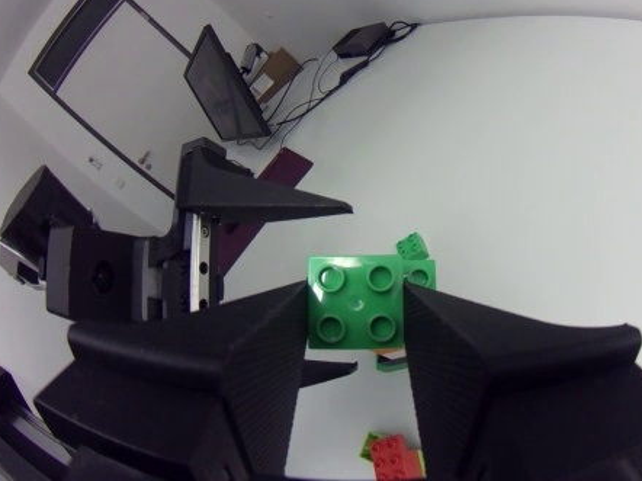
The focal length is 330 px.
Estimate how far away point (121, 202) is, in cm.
231.2
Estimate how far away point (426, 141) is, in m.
0.53
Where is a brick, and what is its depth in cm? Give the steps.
Pixel: (360, 301)
Endpoints: (355, 256), (355, 348)
Span in the image = 348 - 256 = 92 px
Actual span ≈ 3.0 cm
Depth = focal length · actual span / span in the image = 330 · 3.0 / 92 = 10.8 cm
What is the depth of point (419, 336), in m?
0.08
